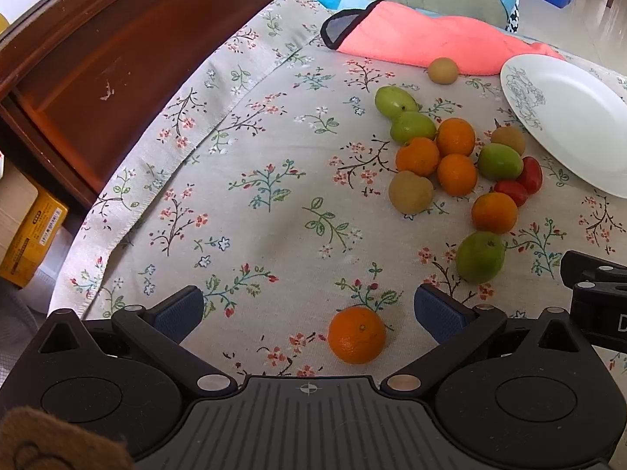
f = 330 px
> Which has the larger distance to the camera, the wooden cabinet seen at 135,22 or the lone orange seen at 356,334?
The wooden cabinet.
